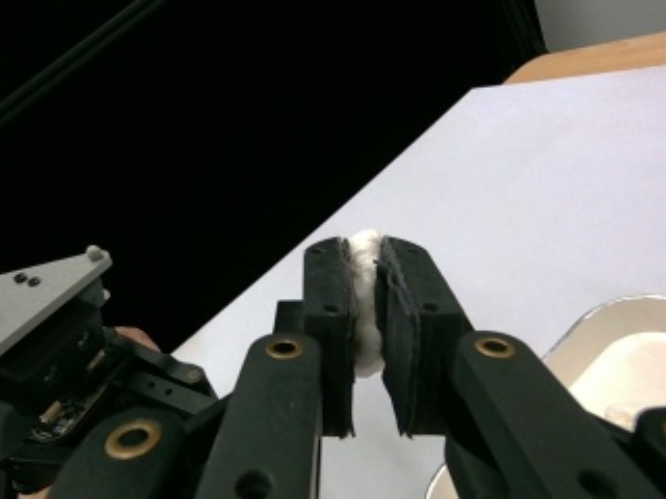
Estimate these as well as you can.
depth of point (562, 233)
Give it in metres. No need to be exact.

0.29 metres

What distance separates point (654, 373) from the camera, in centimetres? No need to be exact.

19 centimetres

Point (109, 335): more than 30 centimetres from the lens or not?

nope

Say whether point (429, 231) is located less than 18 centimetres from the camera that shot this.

nope

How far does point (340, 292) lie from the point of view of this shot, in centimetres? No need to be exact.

9 centimetres

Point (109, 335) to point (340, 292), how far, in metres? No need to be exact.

0.17 metres

